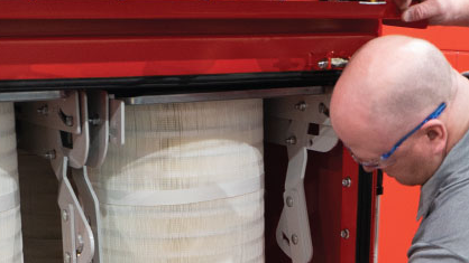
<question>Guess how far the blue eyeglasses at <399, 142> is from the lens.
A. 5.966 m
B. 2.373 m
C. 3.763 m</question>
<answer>B. 2.373 m</answer>
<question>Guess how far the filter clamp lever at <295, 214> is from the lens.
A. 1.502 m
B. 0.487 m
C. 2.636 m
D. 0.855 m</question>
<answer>C. 2.636 m</answer>
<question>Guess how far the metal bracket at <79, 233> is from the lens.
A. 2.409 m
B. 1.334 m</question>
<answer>A. 2.409 m</answer>
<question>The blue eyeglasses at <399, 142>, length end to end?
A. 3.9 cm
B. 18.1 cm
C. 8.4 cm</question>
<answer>B. 18.1 cm</answer>
